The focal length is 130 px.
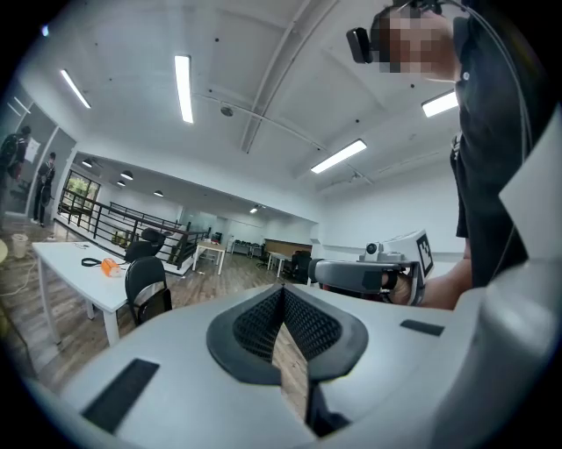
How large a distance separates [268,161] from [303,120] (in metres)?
1.70

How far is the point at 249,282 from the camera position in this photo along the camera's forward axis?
341.9 centimetres

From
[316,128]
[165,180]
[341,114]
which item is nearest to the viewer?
[341,114]

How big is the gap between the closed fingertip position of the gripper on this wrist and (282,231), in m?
6.44

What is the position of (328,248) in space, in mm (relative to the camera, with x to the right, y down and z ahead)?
(1394, 877, 3789)

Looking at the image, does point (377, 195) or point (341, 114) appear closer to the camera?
point (341, 114)

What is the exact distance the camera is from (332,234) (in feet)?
12.10

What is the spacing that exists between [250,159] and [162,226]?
2.82 m

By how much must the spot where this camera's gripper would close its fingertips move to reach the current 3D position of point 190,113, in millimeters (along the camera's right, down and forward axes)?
(-1441, -1721, 1369)

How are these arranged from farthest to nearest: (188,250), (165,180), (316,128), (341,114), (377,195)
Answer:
(165,180) → (188,250) → (377,195) → (316,128) → (341,114)

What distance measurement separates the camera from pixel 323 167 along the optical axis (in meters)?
2.46

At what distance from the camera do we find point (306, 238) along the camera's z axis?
480.5 centimetres

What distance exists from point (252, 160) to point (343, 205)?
285.8 centimetres

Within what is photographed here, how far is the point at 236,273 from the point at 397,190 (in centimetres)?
489.4

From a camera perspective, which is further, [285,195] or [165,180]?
[165,180]

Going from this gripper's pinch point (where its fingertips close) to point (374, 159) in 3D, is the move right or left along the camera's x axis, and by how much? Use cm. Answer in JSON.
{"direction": "right", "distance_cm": 190.6}

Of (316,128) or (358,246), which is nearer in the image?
(316,128)

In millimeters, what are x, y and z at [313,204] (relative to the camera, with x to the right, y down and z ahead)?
(1009, -477, 4143)

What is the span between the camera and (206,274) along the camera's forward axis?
3058mm

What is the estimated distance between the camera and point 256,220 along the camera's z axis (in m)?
6.11

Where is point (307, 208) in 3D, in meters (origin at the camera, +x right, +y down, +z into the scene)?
(0.782, -0.351, 4.015)

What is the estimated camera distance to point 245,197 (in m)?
3.23

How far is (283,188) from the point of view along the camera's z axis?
374.0cm

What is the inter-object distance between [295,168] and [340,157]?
1.85m

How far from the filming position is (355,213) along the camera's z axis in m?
3.15

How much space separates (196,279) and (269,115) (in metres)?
3.75

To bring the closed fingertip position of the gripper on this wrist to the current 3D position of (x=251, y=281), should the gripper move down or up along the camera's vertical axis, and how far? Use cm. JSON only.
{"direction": "down", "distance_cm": 173.7}
